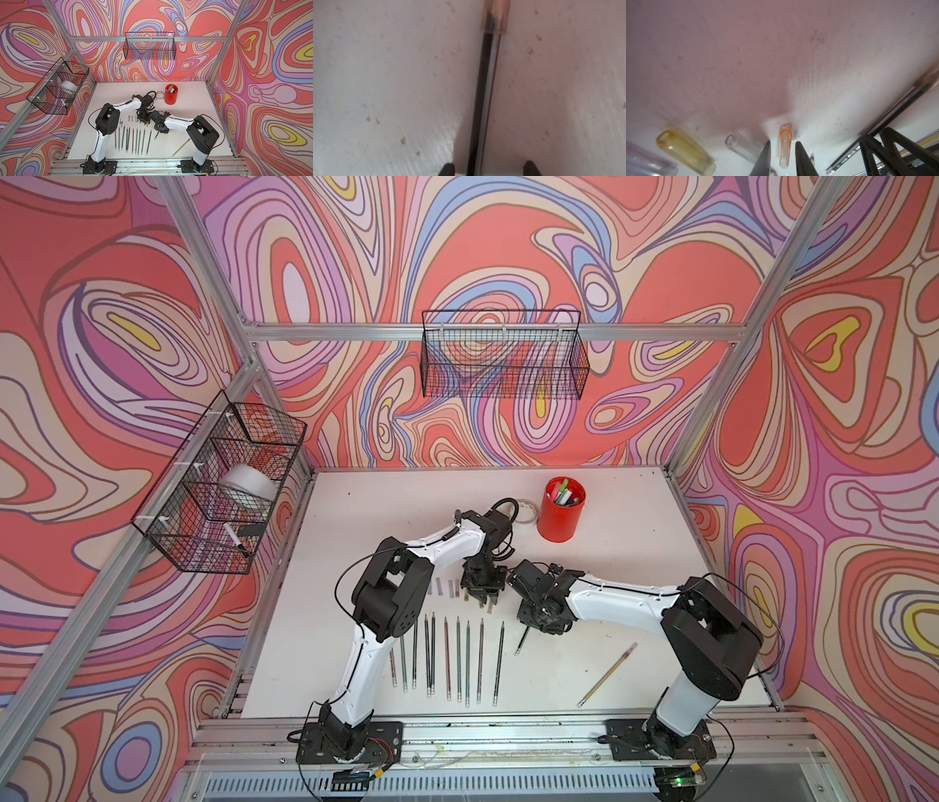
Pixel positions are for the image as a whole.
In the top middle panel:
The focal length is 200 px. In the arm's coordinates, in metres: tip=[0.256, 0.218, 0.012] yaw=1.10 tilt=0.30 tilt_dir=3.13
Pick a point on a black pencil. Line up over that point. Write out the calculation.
Black pencil: at (483, 97)
Where the gripper would land: (493, 166)
Gap right in the picture ≈ -0.005 m
Gap up in the picture ≈ 0.034 m
Picture right, in the arm's axes = (cos(yaw), sin(yaw)) = (cos(1.10), sin(1.10)) = (0.454, 0.891)
Picture up, in the arm's axes = (-sin(yaw), cos(yaw)) = (-0.891, 0.454)
Move = gap right × picture right + gap up × picture up = -0.005 × (0.454, 0.891) + 0.034 × (-0.891, 0.454) = (-0.033, 0.011) m
Target = tip + move = (0.256, 0.218) + (-0.033, 0.011) = (0.223, 0.229) m
Distance to move = √((-0.033)² + 0.011²) = 0.035 m
Lined up already (within 0.02 m)? 0.035 ≥ 0.02, so no
